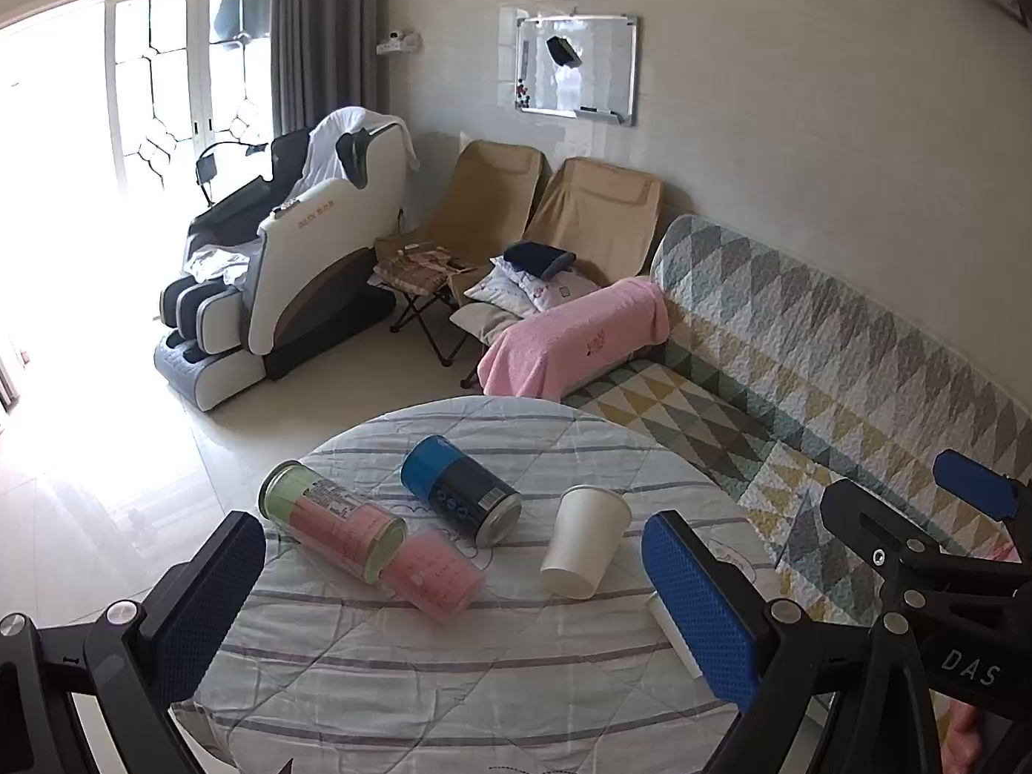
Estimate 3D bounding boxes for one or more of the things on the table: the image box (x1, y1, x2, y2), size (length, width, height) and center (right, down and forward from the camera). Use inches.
1. pink plastic cup: [380, 530, 484, 624], [2.7, 2.3, 2.2], [-2.5, 6.5, 13.9] in
2. white paper cup: [540, 485, 632, 600], [3.4, 2.6, 2.4], [2.5, 5.8, 15.5] in
3. blue and black can: [400, 435, 522, 547], [4.6, 2.0, 2.3], [-2.1, 4.3, 16.9] in

